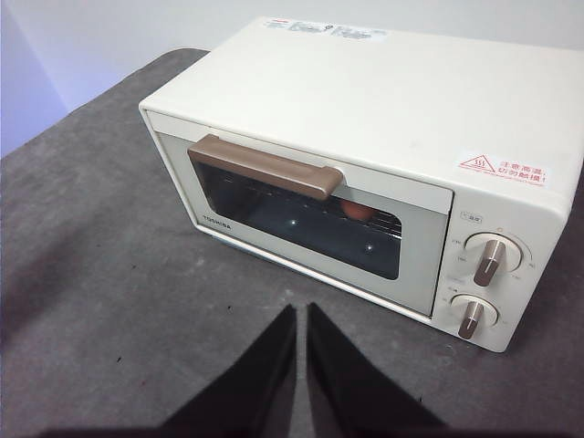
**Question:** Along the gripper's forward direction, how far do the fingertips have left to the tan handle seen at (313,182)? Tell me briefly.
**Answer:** 19 cm from the fingertips.

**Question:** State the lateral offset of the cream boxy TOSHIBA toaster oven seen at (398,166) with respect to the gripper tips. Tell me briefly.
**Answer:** From here, 7 cm right.

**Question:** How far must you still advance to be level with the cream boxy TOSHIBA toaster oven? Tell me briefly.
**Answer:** About 17 cm.

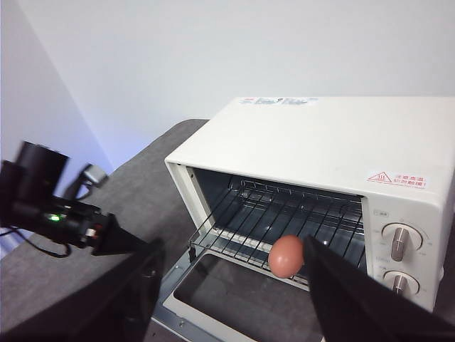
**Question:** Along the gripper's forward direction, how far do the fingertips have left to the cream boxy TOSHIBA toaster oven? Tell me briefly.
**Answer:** 21 cm from the fingertips.

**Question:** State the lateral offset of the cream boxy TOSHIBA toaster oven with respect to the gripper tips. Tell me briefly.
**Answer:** From here, 13 cm right.

